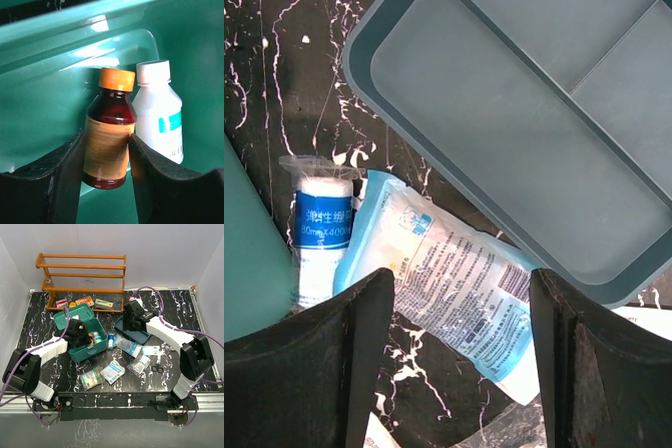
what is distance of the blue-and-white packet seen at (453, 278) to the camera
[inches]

9.5 inches

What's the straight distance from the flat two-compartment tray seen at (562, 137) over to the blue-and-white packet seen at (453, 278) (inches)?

4.2 inches

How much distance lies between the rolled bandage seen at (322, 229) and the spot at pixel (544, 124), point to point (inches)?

5.7 inches

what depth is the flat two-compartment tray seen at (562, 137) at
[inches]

9.1 inches

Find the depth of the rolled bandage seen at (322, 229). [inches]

9.5 inches

